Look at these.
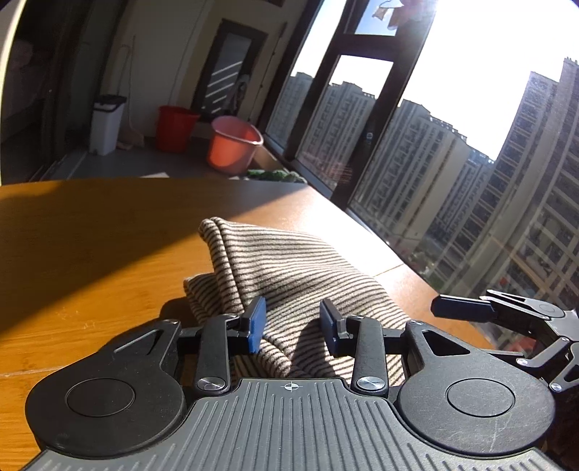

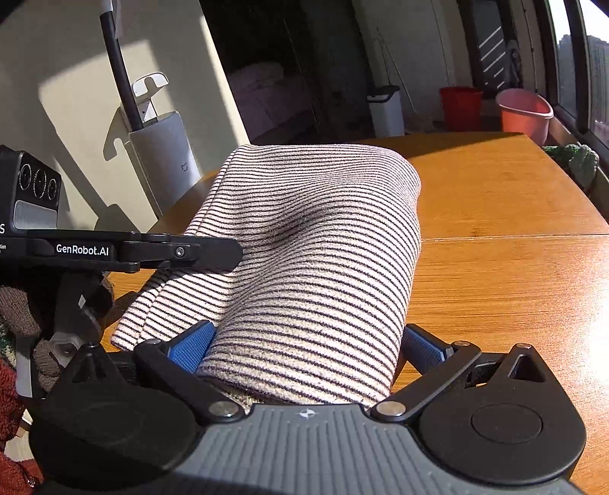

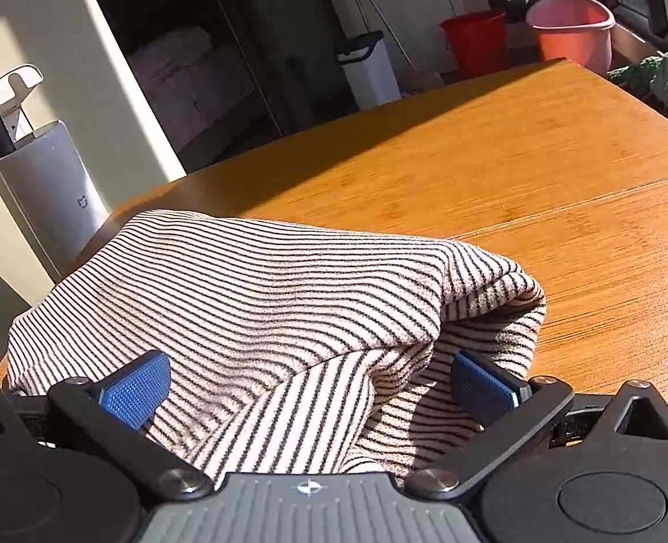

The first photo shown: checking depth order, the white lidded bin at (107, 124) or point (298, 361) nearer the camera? point (298, 361)
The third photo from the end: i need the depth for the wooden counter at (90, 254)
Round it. 0.2m
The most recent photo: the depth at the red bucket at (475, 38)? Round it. 1.8m
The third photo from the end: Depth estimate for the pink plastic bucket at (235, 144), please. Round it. 1.8m
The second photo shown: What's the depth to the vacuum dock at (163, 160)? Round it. 0.5m
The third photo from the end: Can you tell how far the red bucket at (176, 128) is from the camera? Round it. 1.8m
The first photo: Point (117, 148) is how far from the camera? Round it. 1.6m
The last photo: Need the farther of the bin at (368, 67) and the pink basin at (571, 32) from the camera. the bin
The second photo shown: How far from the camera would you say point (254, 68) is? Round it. 1.7m
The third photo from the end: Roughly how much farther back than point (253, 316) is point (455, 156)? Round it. 0.9m
